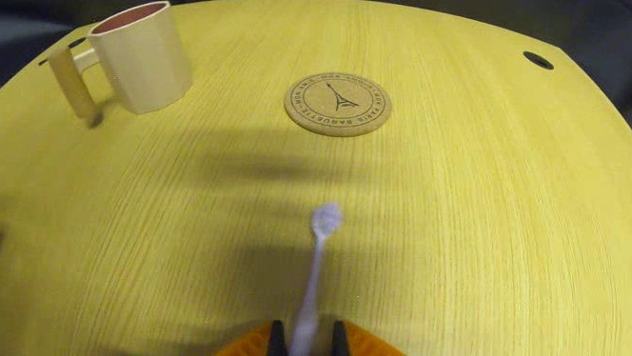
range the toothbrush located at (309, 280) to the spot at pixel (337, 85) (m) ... 0.199
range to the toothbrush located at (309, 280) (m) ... 0.159
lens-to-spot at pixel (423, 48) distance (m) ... 0.346
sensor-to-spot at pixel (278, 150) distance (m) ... 0.220
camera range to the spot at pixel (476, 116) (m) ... 0.260
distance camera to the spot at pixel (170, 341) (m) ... 0.130
